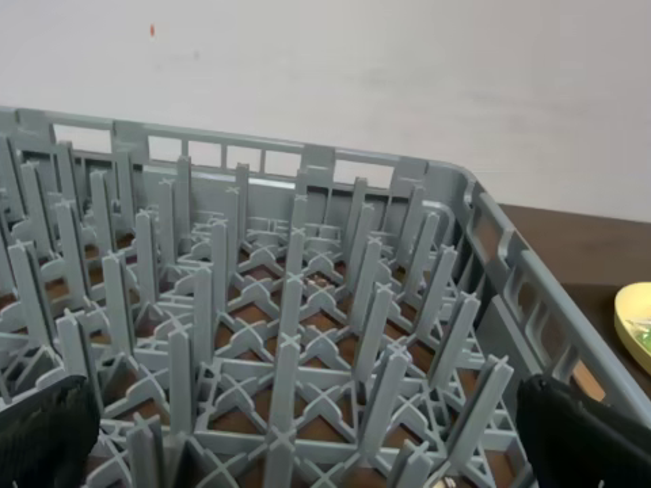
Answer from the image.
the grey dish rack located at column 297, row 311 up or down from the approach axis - down
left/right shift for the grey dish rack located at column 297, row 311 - 0.1 inches to the left
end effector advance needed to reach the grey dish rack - 5.8 inches
